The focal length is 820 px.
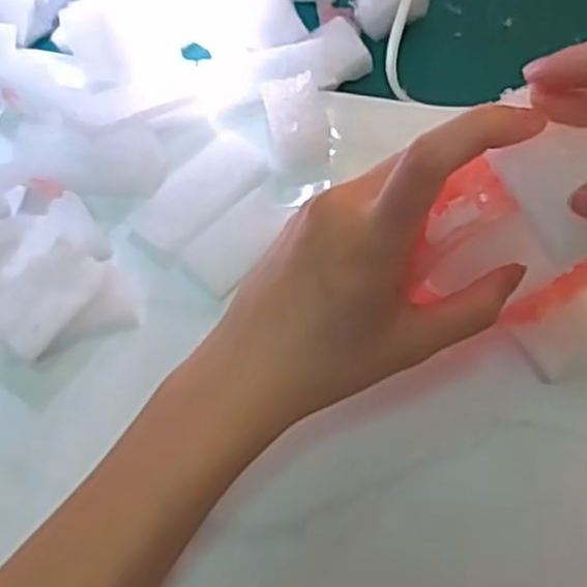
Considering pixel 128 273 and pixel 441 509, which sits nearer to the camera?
pixel 441 509

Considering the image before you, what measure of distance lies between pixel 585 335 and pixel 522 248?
5.2 cm

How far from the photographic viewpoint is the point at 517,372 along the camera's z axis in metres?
0.34

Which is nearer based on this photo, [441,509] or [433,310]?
[433,310]

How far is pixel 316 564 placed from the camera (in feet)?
1.02

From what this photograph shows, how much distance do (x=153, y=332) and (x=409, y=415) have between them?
117 mm

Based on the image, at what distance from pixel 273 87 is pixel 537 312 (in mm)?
162

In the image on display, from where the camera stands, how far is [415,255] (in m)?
0.26

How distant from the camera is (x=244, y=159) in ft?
1.28

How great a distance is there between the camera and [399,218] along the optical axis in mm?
246

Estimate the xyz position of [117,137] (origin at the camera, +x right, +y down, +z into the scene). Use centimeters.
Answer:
(-7.5, -6.9, 37.0)

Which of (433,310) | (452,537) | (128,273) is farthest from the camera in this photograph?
(128,273)

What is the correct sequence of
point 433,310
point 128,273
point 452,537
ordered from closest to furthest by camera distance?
1. point 433,310
2. point 452,537
3. point 128,273

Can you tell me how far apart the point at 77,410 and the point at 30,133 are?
4.99 inches

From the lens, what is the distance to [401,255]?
0.834ft

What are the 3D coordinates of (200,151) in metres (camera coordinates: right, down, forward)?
(-0.042, -0.067, 0.393)

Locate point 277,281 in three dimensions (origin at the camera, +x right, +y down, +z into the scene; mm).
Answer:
(-4, -4, 270)

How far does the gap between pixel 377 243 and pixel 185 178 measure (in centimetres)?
15.9

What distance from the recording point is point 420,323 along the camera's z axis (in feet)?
0.91

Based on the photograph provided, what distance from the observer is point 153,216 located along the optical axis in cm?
38.3

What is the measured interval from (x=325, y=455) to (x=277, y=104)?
16.2cm

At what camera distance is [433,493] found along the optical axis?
31.9 cm
